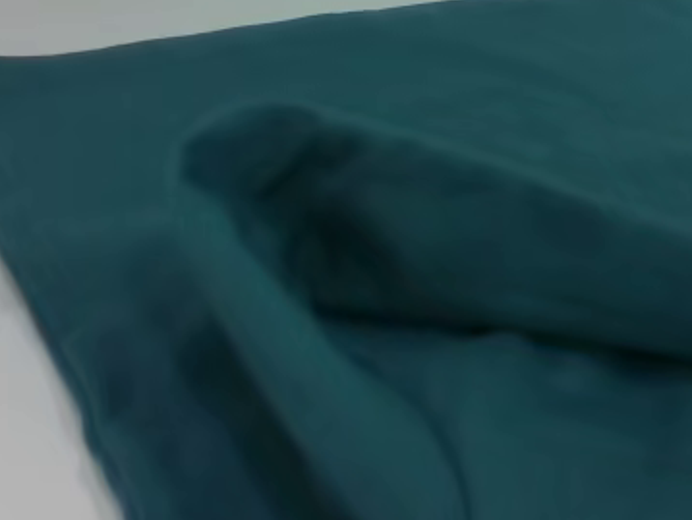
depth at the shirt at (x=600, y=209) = 32.2 cm.
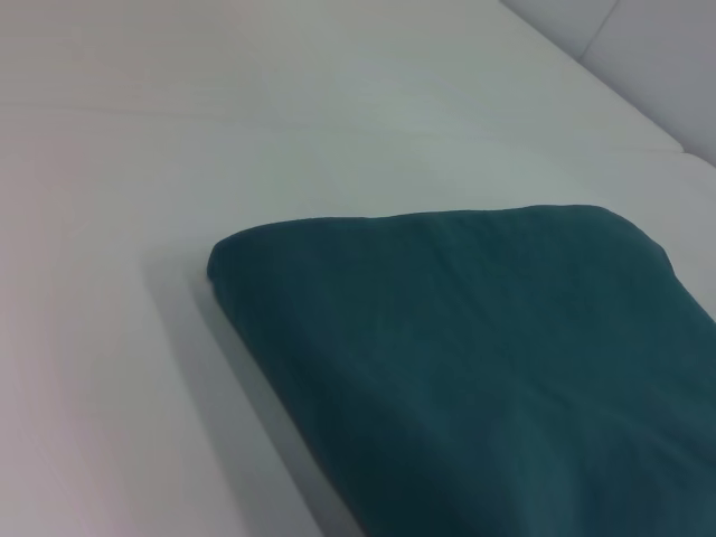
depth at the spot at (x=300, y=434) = 24.0 cm.
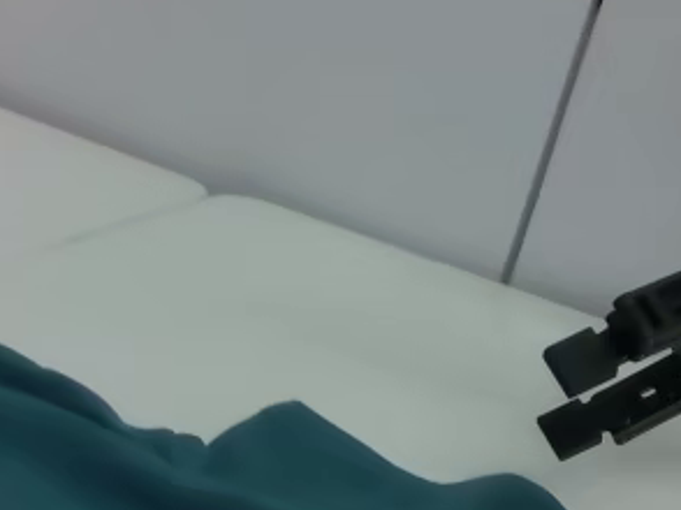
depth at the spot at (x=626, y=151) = 80.3 cm.
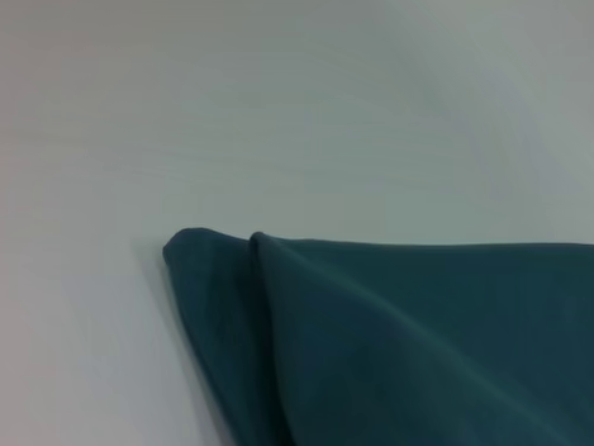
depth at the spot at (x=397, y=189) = 42.9 cm.
